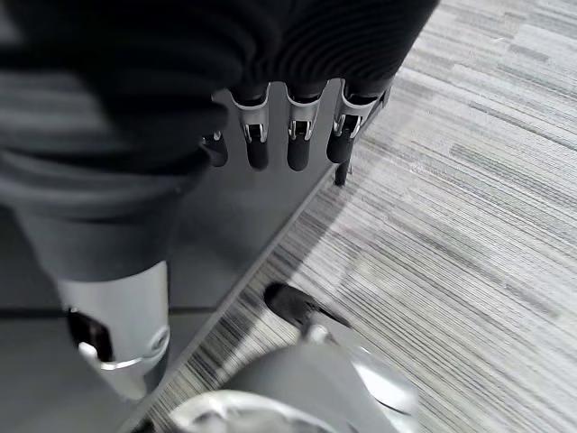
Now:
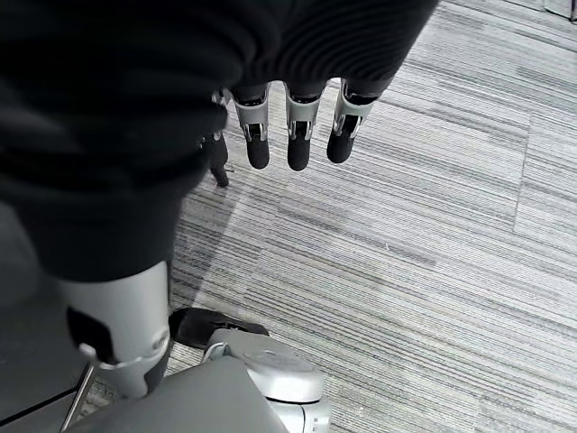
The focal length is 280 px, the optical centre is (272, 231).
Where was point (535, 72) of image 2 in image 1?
out of view
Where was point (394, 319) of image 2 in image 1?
[492, 362]
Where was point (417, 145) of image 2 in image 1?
[567, 185]
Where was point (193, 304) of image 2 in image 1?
[289, 282]
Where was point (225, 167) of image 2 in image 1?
[348, 168]
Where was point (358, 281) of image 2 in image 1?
[460, 311]
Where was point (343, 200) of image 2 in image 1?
[461, 223]
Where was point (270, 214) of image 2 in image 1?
[378, 220]
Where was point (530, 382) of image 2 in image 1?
out of view
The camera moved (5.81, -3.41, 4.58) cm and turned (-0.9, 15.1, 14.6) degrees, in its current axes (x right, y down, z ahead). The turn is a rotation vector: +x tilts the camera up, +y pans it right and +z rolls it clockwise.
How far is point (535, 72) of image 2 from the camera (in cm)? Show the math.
Same point in image 1: out of view, so can't triangulate
Depth by eye ≈ 62.3 cm
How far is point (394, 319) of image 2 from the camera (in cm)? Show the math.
Same point in image 1: (492, 362)
Lens distortion: small
Without the rotation = (492, 362) rotated by (0.9, -15.1, -14.6) degrees = (411, 295)
Shift in y = 295 - 319 = -24 px
Pixels from centre = 295 - 231 = 64 px
Depth = (focal length · move down - pixels from centre · move ahead) / shift = (280 · (-3.41) - 64 · 4.58) / (-24) = (-954.8 - 293.12) / (-24) = -1247.92 / (-24) = 52.0 cm
